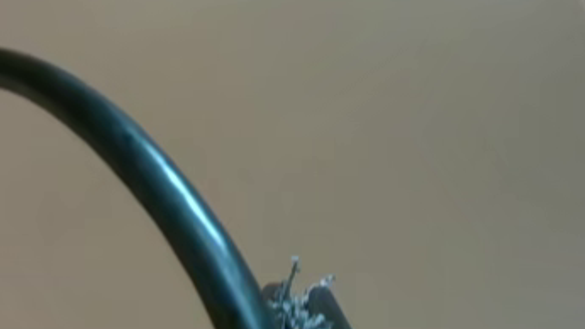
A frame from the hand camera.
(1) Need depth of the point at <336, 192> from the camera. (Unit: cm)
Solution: 52.7 cm
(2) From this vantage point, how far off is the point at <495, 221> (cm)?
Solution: 52.2 cm
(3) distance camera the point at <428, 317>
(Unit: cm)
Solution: 55.0 cm
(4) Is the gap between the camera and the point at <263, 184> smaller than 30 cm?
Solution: no
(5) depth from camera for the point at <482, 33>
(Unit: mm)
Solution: 488 mm
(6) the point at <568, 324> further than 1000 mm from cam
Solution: no
